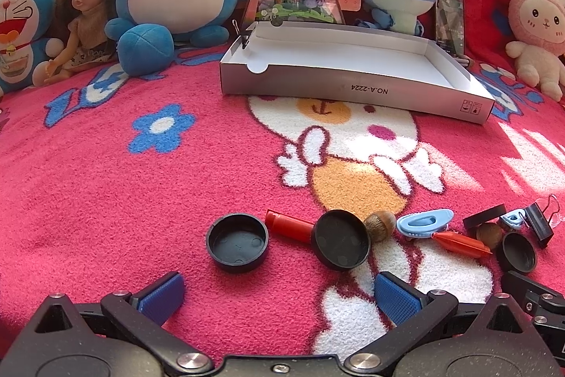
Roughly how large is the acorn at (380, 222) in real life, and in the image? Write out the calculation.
Real span ~ 1.7 cm
Endpoints: (375, 211), (388, 238)
Span in pixels = sqrt((388 - 375)**2 + (238 - 211)**2) = 30 px
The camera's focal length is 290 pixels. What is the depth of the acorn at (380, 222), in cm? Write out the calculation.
Distance from the camera = focal length * real span / span in pixels = 290 * 1.7 / 30 = 16.4 cm
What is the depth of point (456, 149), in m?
0.238
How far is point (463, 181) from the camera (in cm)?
20.9
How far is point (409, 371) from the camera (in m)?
0.052
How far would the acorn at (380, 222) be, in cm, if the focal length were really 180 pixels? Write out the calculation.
Distance from the camera = focal length * real span / span in pixels = 180 * 1.7 / 30 = 10.2 cm
